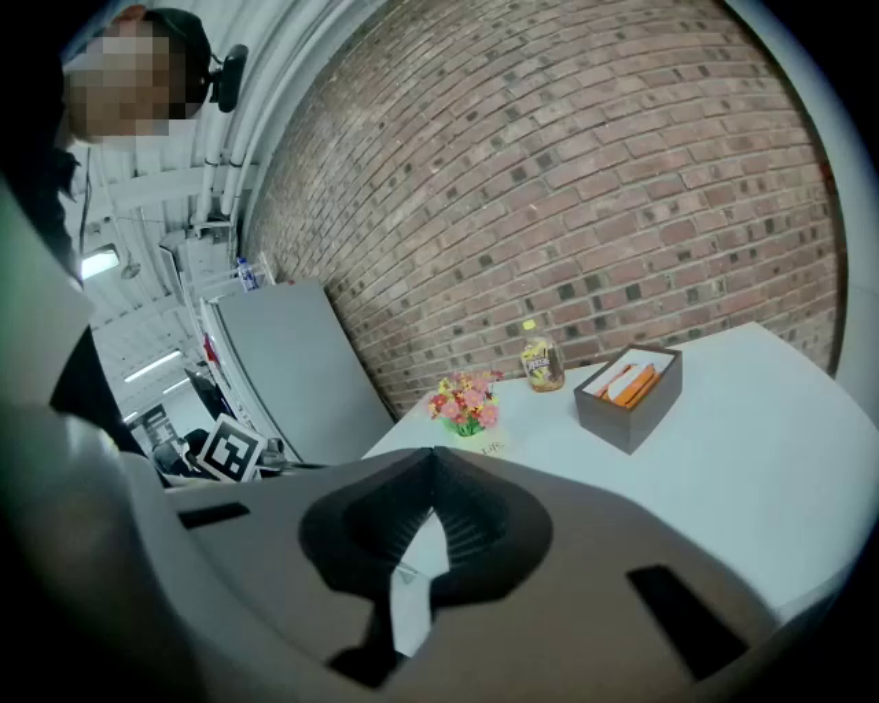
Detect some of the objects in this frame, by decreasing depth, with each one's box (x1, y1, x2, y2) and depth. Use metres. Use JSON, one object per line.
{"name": "gray cabinet", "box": [217, 280, 393, 464], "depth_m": 0.803}
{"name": "yellow capped bottle", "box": [521, 320, 564, 393], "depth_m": 0.508}

